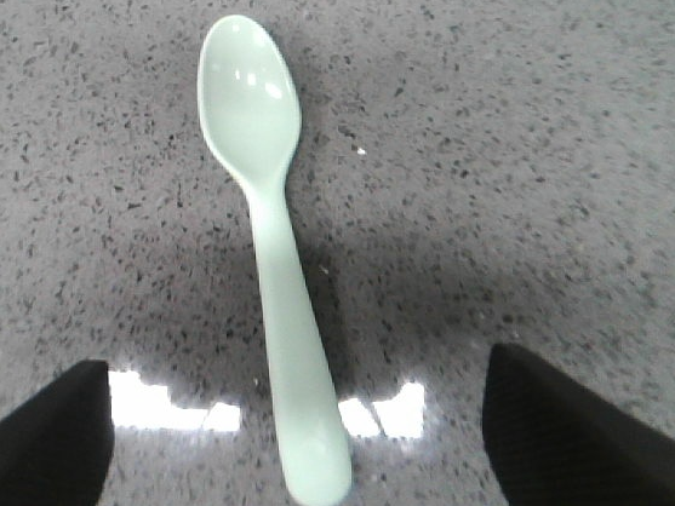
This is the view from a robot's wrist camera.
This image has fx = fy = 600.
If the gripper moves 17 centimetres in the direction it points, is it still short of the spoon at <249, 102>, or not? no
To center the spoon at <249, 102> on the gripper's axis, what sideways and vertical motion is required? left: 1.4 centimetres, up: 4.2 centimetres
